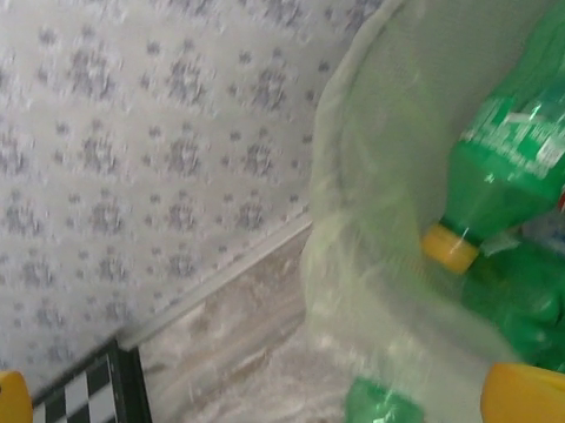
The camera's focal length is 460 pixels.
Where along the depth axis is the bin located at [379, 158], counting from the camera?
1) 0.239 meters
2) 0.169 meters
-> 1)
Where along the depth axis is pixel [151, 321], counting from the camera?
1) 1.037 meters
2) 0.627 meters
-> 2)
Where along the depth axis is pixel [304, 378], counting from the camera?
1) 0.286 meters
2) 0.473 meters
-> 2)
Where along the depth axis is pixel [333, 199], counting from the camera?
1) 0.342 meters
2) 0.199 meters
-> 2)
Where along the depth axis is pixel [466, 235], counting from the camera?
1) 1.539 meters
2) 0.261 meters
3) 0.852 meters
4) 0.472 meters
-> 2)
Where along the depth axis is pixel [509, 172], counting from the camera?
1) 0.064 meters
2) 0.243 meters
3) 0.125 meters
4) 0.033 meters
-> 2)
